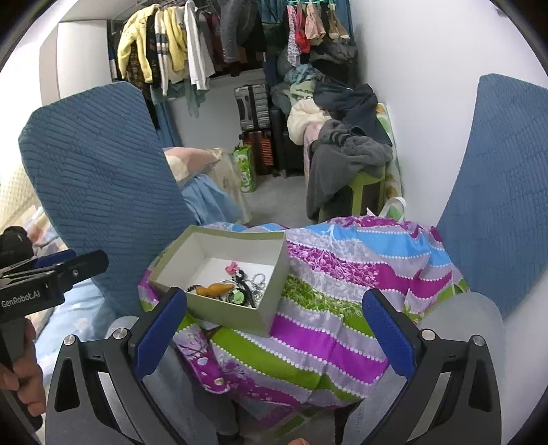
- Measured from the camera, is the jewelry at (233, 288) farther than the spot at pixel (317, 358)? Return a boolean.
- True
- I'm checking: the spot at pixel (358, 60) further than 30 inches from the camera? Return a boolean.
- True
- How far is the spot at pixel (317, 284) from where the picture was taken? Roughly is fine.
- 17 inches
